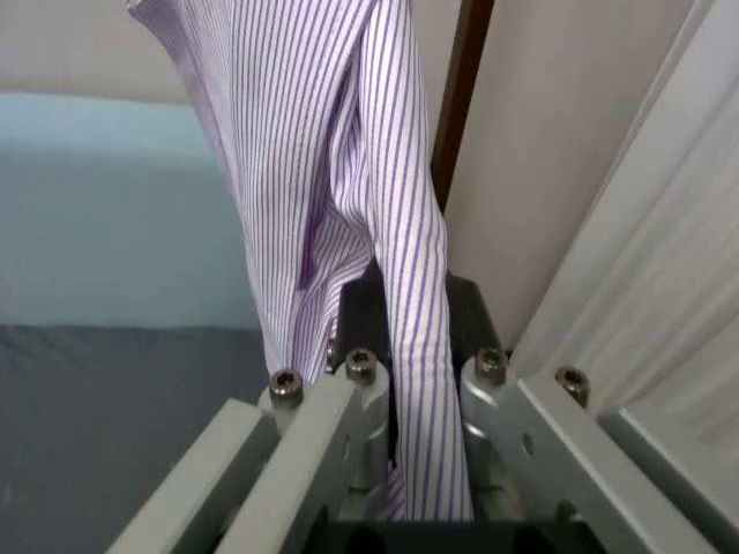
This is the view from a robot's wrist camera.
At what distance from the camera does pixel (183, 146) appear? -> ~68.8 cm
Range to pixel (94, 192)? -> ~72.1 cm
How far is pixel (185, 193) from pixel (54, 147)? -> ~23.4 cm
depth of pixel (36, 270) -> ~81.1 cm
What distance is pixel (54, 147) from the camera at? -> ~68.4 cm
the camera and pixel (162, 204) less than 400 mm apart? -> no
